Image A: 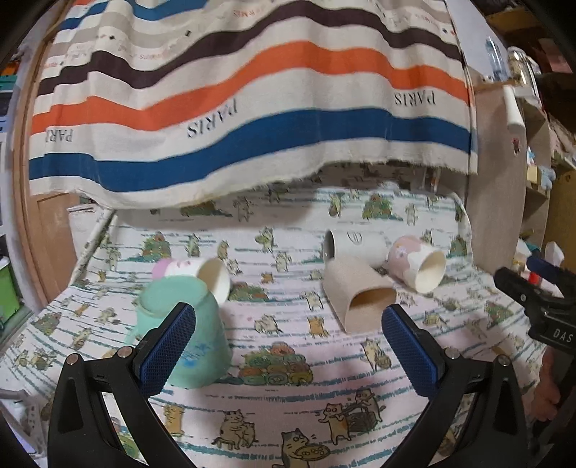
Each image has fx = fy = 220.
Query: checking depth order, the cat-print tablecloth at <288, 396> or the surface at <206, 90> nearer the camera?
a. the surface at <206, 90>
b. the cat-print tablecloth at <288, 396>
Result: b.
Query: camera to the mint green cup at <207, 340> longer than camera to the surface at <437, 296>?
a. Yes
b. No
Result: b.
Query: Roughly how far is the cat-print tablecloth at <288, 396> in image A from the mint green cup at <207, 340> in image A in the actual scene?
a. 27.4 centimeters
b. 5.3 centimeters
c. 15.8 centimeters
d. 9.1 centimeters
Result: d.
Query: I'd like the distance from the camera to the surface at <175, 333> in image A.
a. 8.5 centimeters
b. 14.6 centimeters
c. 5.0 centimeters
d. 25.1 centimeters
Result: a.
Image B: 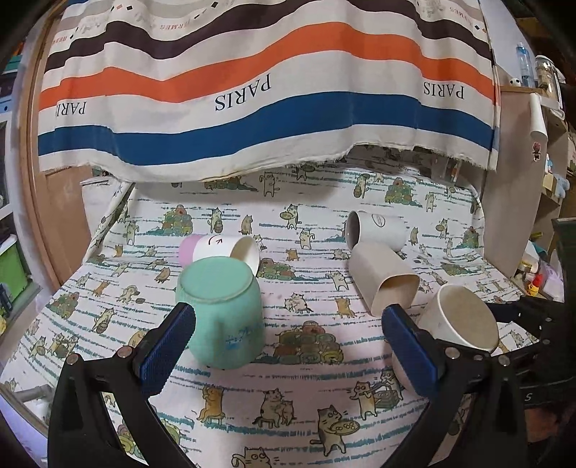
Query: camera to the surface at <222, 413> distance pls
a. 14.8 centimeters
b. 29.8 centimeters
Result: a.
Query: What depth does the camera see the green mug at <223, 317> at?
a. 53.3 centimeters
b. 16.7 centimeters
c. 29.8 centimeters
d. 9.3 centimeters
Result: b.
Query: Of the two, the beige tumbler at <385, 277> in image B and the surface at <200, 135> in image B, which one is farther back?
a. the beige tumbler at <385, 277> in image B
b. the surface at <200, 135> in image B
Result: b.
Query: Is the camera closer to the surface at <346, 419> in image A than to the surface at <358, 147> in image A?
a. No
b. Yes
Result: b.
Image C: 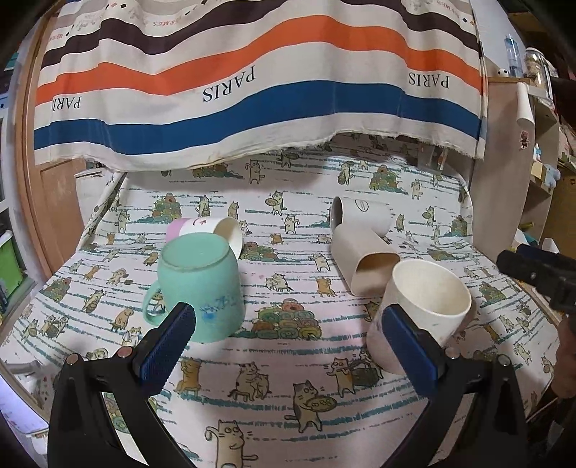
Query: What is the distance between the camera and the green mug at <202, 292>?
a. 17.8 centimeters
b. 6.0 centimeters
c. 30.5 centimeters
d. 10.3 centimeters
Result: a.
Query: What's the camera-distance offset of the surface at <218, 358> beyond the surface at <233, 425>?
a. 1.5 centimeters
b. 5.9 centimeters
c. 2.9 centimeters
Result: b.
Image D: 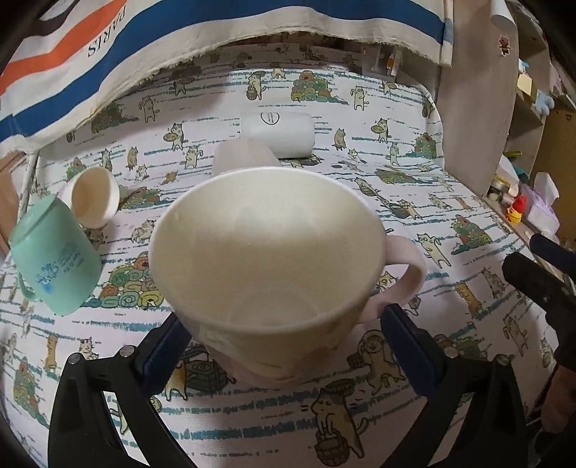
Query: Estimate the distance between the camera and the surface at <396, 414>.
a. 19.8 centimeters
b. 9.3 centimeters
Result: b.
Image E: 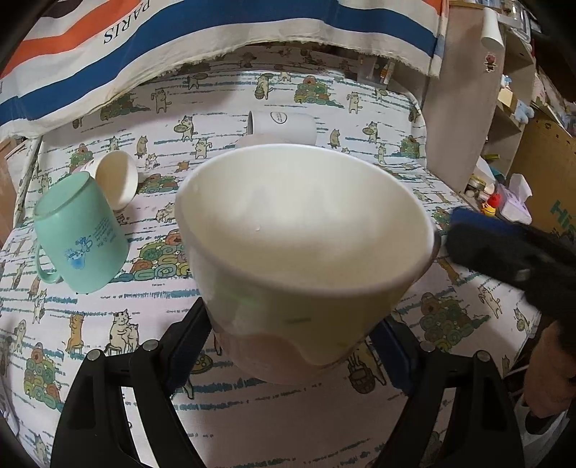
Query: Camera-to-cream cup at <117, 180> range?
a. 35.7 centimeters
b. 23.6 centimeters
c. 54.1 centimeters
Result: b.
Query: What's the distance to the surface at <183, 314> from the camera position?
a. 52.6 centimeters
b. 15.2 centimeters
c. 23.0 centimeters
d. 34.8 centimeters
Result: b.
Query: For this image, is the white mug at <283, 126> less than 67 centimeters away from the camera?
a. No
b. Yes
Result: b.
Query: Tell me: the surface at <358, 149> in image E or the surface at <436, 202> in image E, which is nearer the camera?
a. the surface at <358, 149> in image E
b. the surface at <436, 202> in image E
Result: b.
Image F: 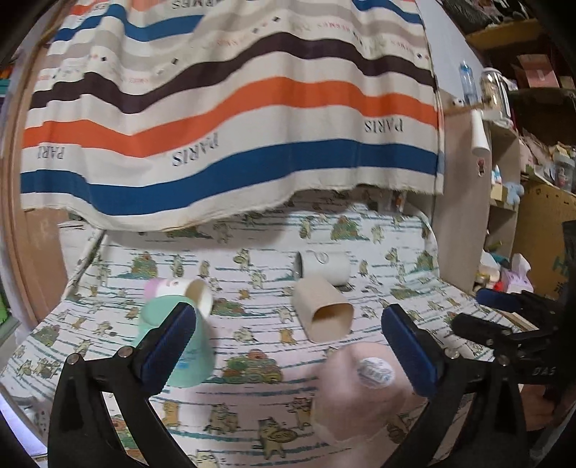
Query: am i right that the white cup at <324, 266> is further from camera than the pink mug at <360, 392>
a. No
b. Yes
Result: b.
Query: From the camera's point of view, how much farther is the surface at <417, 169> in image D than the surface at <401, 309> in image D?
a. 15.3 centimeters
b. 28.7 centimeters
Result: b.
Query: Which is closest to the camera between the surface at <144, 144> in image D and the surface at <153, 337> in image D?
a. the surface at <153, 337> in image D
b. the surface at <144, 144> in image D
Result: a.
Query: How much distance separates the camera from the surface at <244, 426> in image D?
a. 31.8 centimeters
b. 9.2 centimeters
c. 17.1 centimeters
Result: b.
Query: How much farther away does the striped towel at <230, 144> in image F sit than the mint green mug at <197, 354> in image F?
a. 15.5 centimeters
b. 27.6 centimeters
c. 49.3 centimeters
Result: a.
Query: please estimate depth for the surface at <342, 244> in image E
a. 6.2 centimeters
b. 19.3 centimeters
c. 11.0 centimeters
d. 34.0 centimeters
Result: c.
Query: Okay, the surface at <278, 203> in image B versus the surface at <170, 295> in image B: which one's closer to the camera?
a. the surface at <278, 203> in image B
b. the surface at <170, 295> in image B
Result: b.
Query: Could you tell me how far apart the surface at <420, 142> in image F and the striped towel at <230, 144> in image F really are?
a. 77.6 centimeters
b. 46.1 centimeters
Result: b.
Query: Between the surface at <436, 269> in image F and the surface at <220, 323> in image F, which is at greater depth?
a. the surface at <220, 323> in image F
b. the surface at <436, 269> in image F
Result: b.
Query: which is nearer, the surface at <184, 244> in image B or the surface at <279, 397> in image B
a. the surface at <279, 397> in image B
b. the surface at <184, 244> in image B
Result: a.
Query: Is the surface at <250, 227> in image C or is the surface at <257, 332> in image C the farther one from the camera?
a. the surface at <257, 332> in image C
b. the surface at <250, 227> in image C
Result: b.
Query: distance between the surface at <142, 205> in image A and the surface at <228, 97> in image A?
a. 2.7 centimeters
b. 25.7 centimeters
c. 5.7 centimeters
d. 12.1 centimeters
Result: b.
